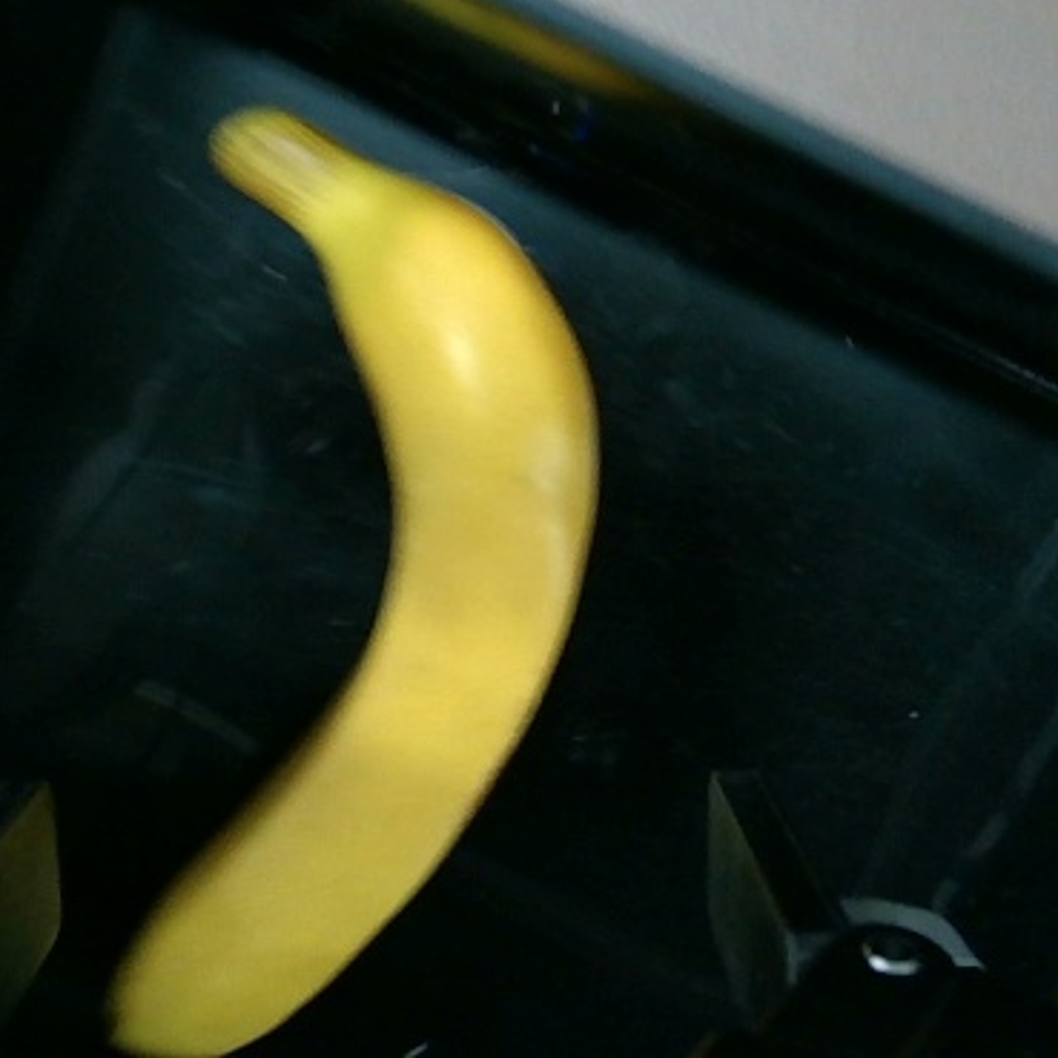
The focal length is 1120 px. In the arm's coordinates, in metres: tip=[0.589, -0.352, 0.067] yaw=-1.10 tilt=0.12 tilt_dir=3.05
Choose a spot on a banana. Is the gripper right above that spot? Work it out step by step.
Banana: pixel (434, 543)
Going straight down, the gripper lands at: (416, 680)
Offset right in the picture: about 0.004 m
Offset up in the picture: about 0.026 m
Picture right, in the arm's axes = (cos(yaw), sin(yaw)) = (cos(-1.10), sin(-1.10)) = (0.454, -0.891)
Picture up, in the arm's axes = (-sin(yaw), cos(yaw)) = (0.891, 0.454)
Move = offset right * picture right + offset up * picture up = 0.004 * (0.454, -0.891) + 0.026 * (0.891, 0.454) = (0.025, 0.008) m
Target = tip + move = (0.589, -0.352) + (0.025, 0.008) = (0.614, -0.344) m
Distance to move = sqrt(0.025^2 + 0.008^2) = 0.026 m
Lined up (within 0.02 m)? 0.026 >= 0.02, so no
